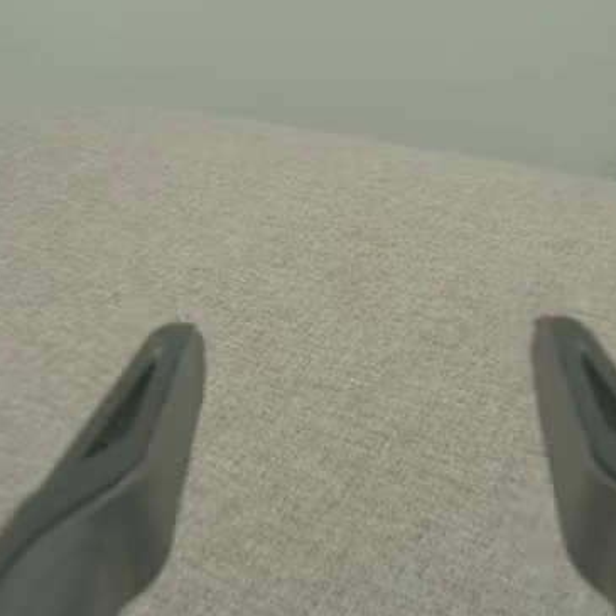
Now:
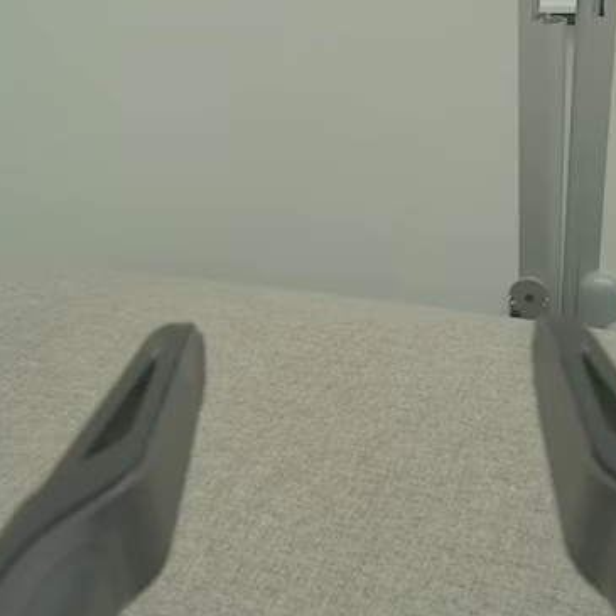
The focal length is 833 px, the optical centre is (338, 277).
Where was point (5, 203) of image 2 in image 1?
[43, 28]
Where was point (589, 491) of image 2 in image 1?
on the gripper
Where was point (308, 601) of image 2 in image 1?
out of view
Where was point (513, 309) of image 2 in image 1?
out of view
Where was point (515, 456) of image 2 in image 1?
hidden
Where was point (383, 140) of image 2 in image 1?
out of view
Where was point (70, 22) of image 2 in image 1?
out of view
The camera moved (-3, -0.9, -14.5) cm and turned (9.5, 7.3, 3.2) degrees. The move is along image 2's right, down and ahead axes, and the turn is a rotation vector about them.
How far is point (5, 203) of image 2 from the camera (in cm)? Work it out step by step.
In image 1: (43, 28)
Lens distortion: small
Without the rotation = (43, 28) rotated by (-9.5, -7.3, -3.2) degrees = (-80, 183)
Shift in x = -80 - 5 = -85 px
Pixels from centre = -80 - 338 = -418 px
Depth = (focal length · move right - pixels from centre · move ahead) / shift = (833 · (-3) - (-418) · (-14.5)) / (-85) = (-2499 - 6061) / (-85) = -8560 / (-85) = 100.7 cm
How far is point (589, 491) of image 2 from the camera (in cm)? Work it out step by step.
In image 1: it moves with the camera, so can't triangulate
Depth ≈ 8.5 cm
